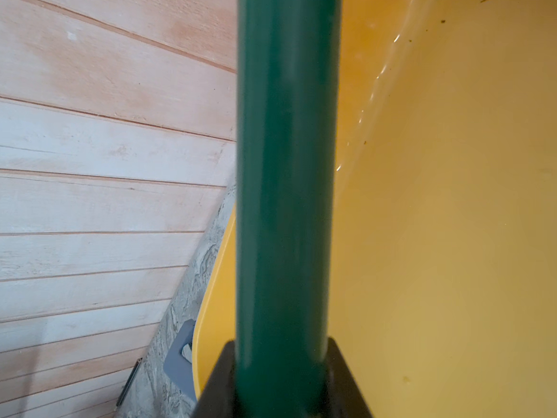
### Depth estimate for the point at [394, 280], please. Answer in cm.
20.9

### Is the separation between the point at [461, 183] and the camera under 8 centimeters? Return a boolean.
false

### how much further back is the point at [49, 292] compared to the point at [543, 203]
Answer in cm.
25.0

